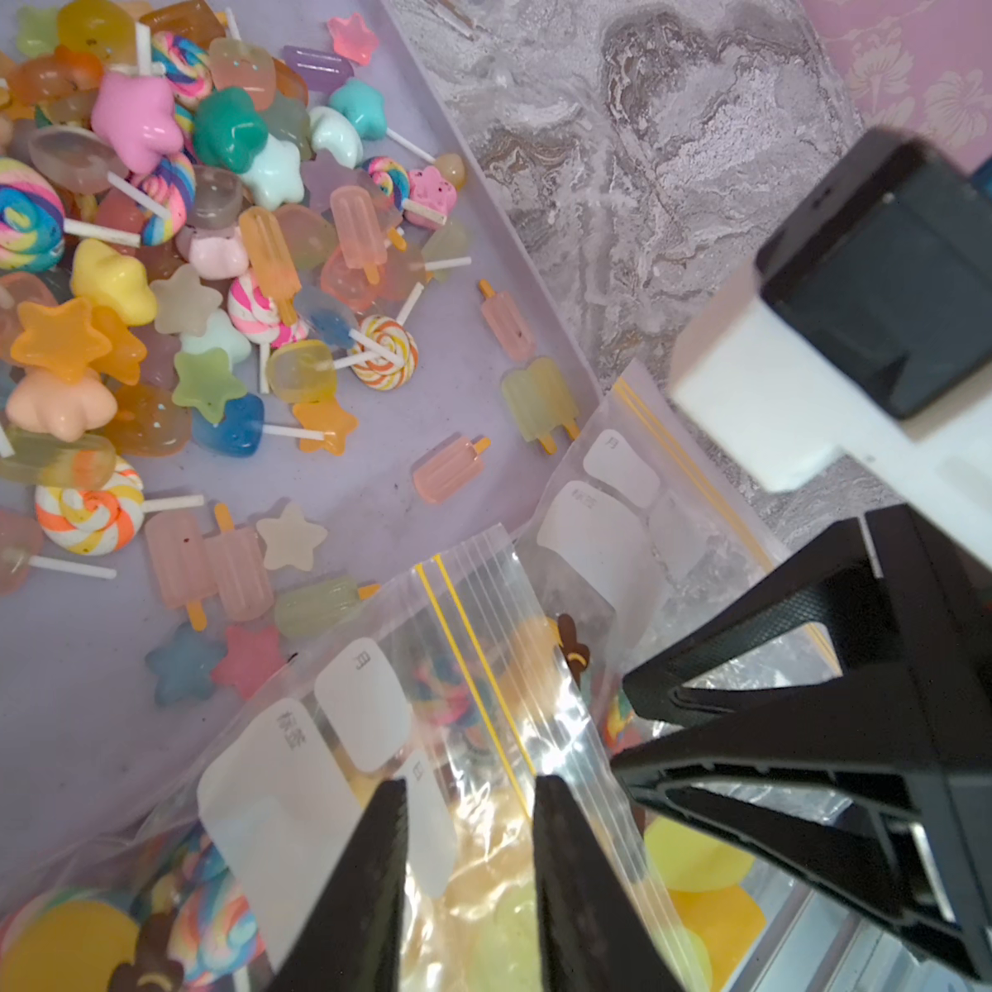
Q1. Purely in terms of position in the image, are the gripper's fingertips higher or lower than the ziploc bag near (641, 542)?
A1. Lower.

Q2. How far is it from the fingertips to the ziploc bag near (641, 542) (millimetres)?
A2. 117 millimeters.

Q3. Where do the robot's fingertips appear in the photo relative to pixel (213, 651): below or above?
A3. Below.

